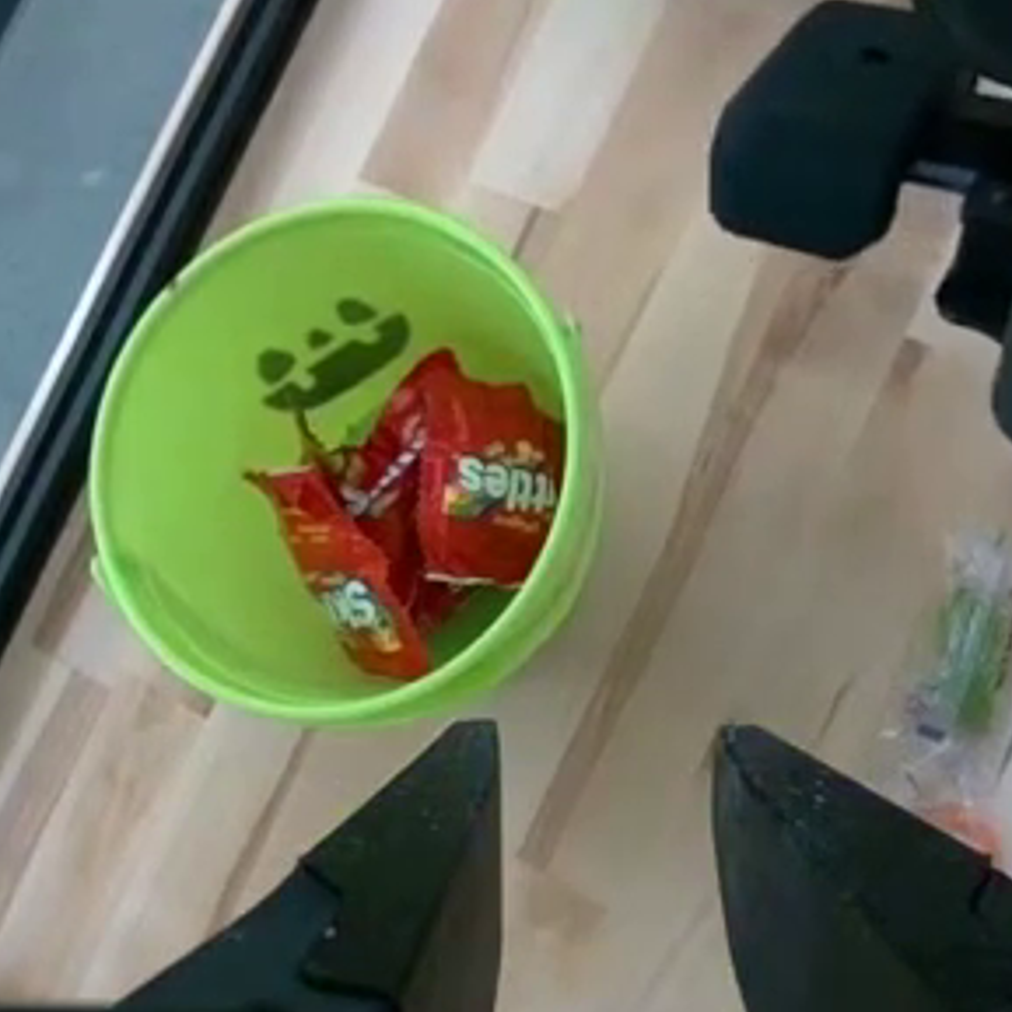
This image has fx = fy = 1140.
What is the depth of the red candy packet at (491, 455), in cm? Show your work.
True size: about 6.4 cm
Edge pixels: (484, 581), (496, 385)
Size in the image = sqrt((496 - 484)^2 + (581 - 385)^2) = 196 px
Depth = focal length * true size / size in the image = 1140 * 6.4 / 196 = 37.2 cm
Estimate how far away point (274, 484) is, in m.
0.370
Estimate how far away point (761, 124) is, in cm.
21.8
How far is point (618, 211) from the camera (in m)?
0.420
